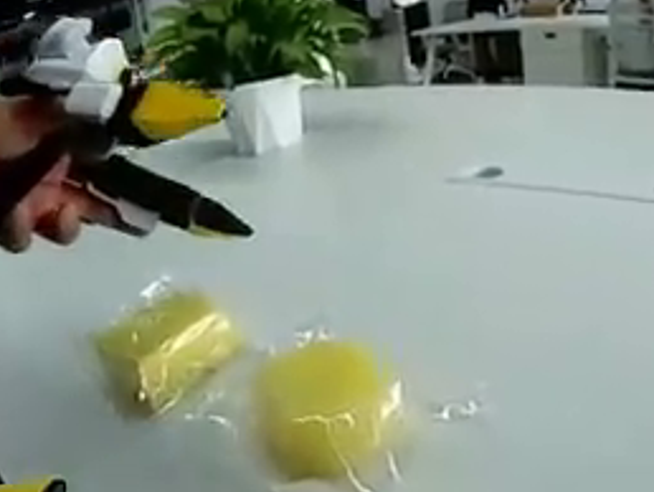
Sliding the potted plant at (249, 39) over to the round yellow block at (328, 412) would move it in the image in this vertical direction: down.
Judged by distance to the camera, the round yellow block at (328, 412) versus the potted plant is closer.
